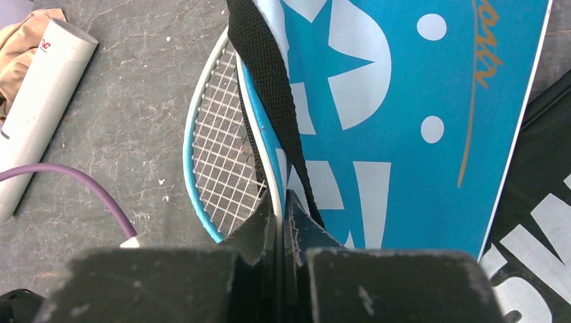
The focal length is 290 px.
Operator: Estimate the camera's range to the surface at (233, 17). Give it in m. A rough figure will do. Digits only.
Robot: 0.13
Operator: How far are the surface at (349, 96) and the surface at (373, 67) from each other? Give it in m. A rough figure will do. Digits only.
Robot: 0.03
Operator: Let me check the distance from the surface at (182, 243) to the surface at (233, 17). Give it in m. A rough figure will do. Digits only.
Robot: 0.30
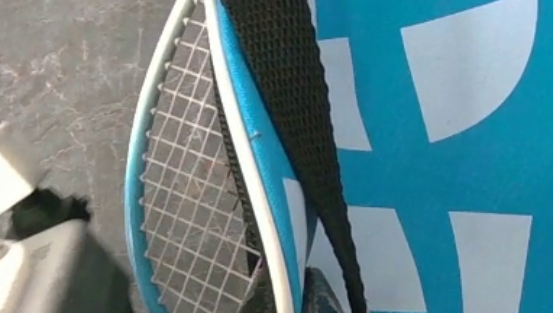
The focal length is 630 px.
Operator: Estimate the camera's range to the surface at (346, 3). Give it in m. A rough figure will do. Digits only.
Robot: 0.18
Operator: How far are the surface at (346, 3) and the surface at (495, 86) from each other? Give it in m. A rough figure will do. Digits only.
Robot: 0.05
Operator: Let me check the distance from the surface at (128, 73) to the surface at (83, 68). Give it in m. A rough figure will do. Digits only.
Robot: 0.04
